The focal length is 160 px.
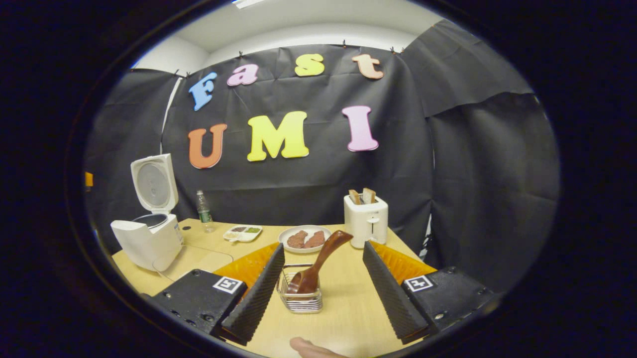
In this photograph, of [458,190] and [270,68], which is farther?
[270,68]

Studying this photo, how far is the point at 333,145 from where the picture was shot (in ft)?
2.70

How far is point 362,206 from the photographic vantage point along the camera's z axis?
480mm

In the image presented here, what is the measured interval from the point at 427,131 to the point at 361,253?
85.5cm

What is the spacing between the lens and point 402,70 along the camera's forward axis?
2.433 feet

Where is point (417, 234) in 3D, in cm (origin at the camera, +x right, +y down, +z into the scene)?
(62.5, 38.7, 84.9)

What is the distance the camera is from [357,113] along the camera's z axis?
79.8cm

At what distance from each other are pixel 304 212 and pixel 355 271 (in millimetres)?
534

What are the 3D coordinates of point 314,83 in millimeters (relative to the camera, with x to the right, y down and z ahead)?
(-39, -679, 806)

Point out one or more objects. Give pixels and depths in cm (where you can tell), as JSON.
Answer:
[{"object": "wire chopstick holder", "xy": [300, 298]}, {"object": "brown wooden spoon", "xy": [318, 263], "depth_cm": 25.5}]

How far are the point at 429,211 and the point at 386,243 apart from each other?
1.832ft

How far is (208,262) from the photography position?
0.36m

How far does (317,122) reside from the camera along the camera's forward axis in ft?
2.71

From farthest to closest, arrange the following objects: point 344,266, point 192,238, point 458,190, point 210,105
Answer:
point 210,105 → point 458,190 → point 192,238 → point 344,266

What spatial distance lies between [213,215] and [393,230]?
112.7 cm

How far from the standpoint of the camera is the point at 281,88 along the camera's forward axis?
2.654 ft

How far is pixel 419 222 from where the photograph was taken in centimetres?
83.9

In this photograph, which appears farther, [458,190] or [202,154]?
[202,154]
